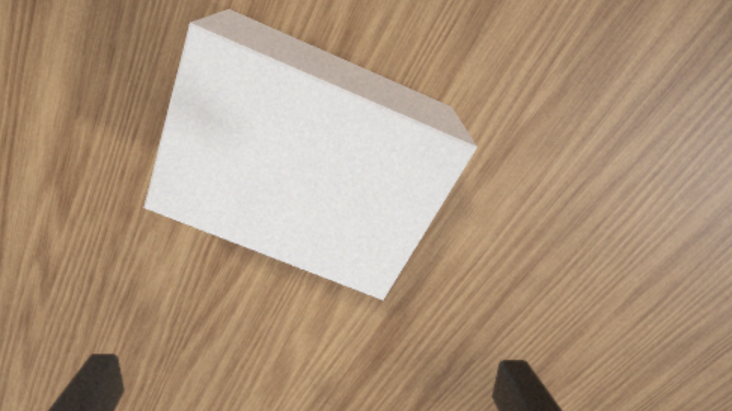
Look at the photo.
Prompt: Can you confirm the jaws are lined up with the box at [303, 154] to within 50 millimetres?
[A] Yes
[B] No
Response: A

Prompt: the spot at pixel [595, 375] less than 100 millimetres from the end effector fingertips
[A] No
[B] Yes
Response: A

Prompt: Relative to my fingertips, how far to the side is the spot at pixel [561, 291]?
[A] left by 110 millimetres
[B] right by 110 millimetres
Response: B

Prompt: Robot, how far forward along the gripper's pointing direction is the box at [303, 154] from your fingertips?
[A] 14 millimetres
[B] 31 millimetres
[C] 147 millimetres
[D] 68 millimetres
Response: D

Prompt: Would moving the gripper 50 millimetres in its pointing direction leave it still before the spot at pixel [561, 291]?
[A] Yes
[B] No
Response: A

